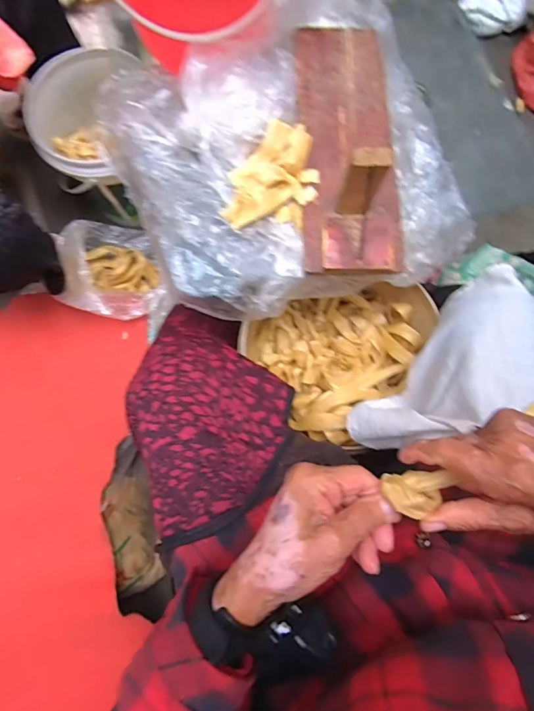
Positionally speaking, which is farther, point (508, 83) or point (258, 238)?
point (508, 83)

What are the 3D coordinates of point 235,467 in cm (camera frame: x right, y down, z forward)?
(-3.3, 11.5, 41.2)

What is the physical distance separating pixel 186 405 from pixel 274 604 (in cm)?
21.9

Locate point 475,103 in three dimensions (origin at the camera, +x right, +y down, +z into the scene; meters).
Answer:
(0.549, -0.663, 1.061)

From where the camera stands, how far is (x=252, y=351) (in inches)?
26.34

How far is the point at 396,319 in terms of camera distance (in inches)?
26.28

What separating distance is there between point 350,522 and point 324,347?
0.412m

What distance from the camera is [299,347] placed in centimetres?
64.1

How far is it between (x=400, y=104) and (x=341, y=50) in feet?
0.399

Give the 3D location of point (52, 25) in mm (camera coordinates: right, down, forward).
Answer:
(-433, -665, 814)

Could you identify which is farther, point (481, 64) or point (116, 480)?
point (481, 64)

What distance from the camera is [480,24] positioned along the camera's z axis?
1.020 metres

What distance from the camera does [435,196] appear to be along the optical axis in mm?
474

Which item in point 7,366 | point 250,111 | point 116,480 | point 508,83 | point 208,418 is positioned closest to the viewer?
point 208,418

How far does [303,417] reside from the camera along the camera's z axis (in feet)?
2.014

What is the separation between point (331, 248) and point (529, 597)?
0.371m

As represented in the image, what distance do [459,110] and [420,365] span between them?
0.917 m

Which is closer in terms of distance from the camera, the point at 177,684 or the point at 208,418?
the point at 177,684

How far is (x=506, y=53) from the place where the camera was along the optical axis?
1.061m

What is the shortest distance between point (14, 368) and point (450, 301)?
930mm

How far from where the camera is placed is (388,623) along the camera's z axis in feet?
1.017

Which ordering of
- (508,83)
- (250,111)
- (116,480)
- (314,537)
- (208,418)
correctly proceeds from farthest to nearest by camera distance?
1. (508,83)
2. (116,480)
3. (250,111)
4. (208,418)
5. (314,537)

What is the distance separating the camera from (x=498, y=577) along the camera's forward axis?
0.326m
